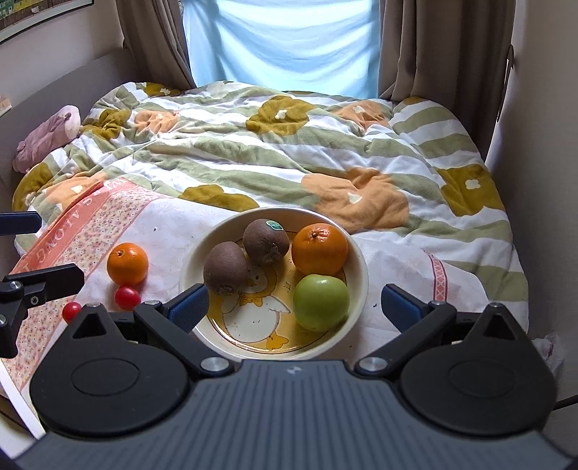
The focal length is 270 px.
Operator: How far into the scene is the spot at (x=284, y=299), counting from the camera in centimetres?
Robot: It's roughly 27.6 cm from the lens.
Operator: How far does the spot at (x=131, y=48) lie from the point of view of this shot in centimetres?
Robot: It's roughly 120.6 cm from the lens.
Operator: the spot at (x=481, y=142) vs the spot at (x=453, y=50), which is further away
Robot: The spot at (x=481, y=142) is deeper.
